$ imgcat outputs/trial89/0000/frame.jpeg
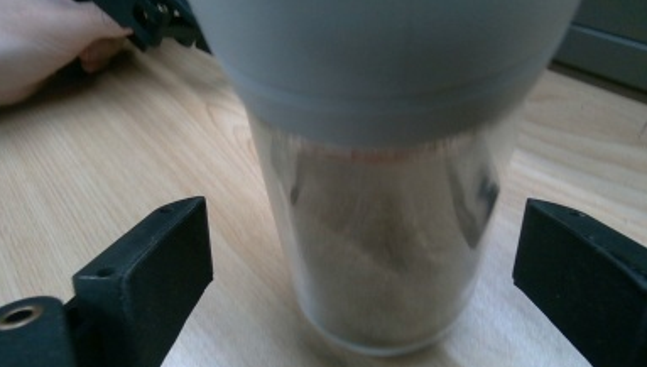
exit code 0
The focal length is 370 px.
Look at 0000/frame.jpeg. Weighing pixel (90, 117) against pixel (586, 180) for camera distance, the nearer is pixel (586, 180).
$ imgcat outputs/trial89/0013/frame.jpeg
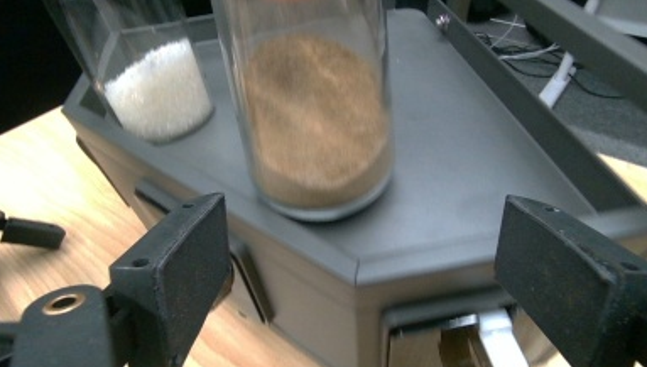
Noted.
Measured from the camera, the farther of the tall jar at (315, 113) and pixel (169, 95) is pixel (169, 95).
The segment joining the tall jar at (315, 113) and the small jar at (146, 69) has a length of 105 millimetres.
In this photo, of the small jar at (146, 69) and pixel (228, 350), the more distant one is pixel (228, 350).
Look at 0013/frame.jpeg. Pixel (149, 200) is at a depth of 191 millimetres.
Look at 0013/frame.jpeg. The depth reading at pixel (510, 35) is 1802 millimetres.
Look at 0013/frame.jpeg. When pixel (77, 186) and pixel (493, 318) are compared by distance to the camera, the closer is pixel (493, 318).
